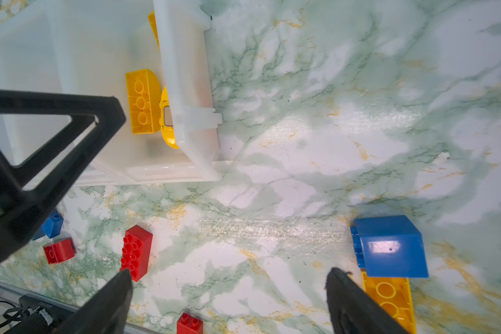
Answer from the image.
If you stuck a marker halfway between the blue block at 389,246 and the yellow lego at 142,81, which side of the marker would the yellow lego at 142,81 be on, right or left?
Left.
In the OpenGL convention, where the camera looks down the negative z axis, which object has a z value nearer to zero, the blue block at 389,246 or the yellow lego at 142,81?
The blue block.
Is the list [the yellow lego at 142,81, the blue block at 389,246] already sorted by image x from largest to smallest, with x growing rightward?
No.
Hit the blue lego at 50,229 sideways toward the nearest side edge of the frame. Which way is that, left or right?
Left.
